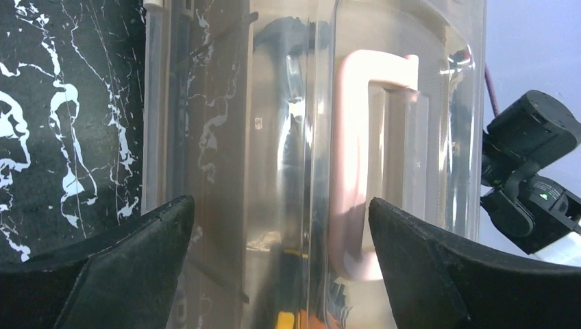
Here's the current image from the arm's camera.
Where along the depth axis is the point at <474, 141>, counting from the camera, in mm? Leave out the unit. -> 203
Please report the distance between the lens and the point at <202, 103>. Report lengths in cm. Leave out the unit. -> 13.7
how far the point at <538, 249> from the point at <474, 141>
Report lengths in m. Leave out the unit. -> 0.212
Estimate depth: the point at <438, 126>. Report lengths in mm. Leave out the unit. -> 185
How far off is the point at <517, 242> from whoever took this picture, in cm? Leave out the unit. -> 32.7
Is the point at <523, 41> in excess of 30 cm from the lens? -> Yes.
